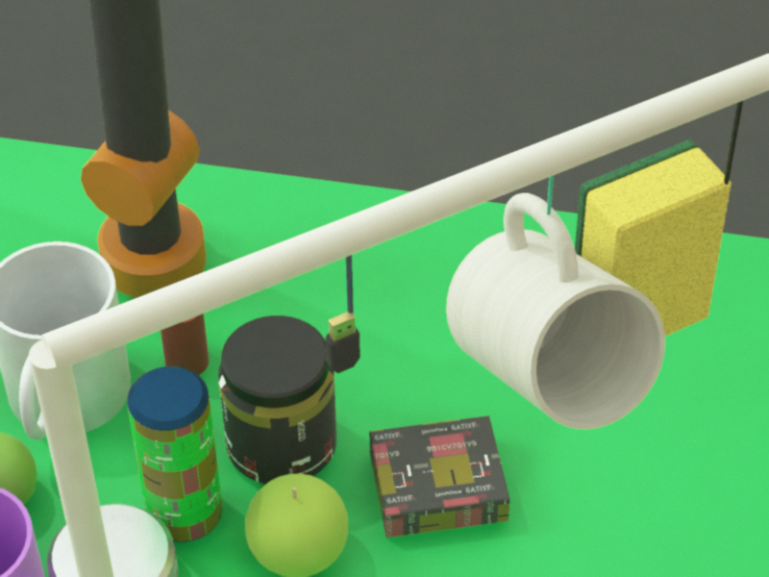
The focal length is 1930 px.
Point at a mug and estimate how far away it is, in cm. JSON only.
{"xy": [583, 340], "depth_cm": 103.1}
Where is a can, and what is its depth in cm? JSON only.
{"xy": [176, 450], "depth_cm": 125.4}
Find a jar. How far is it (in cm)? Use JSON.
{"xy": [277, 398], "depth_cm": 129.3}
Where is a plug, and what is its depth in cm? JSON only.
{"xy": [342, 342], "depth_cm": 92.9}
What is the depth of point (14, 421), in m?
1.408
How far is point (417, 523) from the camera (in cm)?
133.0
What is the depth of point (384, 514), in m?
1.329
